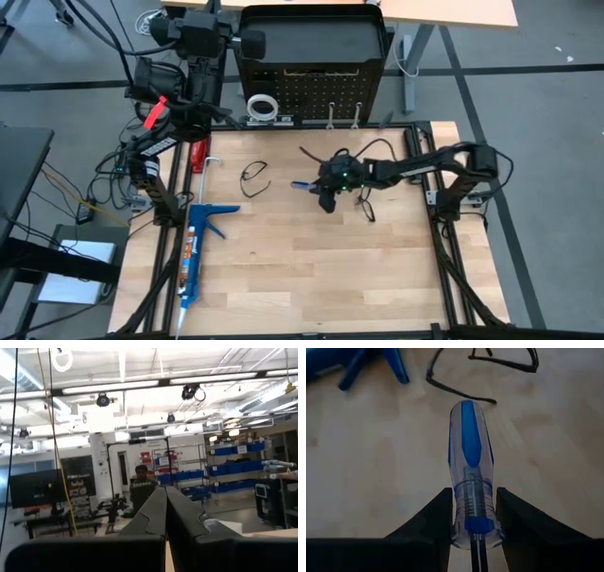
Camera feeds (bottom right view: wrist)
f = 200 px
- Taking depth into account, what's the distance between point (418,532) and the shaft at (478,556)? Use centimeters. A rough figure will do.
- 3 cm
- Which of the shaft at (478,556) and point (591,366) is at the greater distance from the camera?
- Point (591,366)
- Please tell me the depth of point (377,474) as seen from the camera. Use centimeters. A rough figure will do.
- 24 cm
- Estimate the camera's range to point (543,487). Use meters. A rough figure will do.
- 0.19 m
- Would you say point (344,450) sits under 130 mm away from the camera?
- Nope
